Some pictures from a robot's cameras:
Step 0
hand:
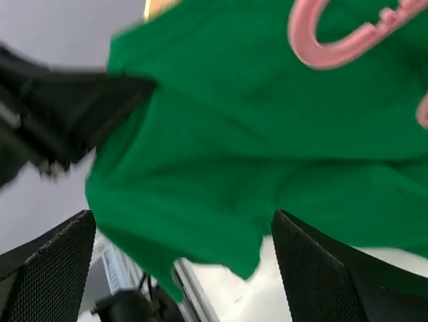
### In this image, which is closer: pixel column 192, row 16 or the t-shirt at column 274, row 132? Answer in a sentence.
For pixel column 192, row 16 versus the t-shirt at column 274, row 132, closer to the camera is pixel column 192, row 16.

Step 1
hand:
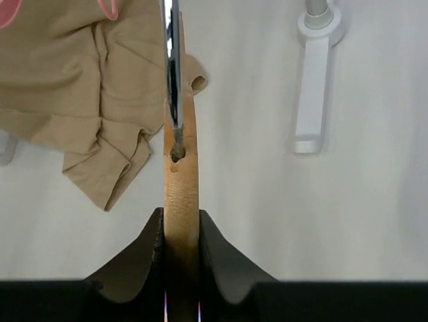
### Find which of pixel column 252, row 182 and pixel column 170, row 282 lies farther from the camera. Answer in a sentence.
Between pixel column 252, row 182 and pixel column 170, row 282, the greater distance from the camera belongs to pixel column 252, row 182.

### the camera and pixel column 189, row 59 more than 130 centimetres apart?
Nope

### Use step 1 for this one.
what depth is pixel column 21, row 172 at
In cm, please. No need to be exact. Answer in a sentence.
Looking through the camera, pixel column 21, row 172 is about 58 centimetres away.

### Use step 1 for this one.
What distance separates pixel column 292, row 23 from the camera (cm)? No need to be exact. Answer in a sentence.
Measured from the camera, pixel column 292, row 23 is 53 centimetres away.

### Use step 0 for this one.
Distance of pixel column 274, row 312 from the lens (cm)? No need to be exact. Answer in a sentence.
From the lens, pixel column 274, row 312 is about 50 centimetres away.

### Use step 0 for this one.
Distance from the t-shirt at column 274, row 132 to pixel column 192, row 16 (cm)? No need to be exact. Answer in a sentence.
A string stretched from pixel column 192, row 16 to the t-shirt at column 274, row 132 would measure 12 centimetres.

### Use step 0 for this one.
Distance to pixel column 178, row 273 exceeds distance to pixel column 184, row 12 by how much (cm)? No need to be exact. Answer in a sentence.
The camera's distance to pixel column 178, row 273 is greater than its distance to pixel column 184, row 12 by 37 centimetres.

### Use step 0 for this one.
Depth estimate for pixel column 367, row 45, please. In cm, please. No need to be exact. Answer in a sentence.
Looking through the camera, pixel column 367, row 45 is about 28 centimetres away.

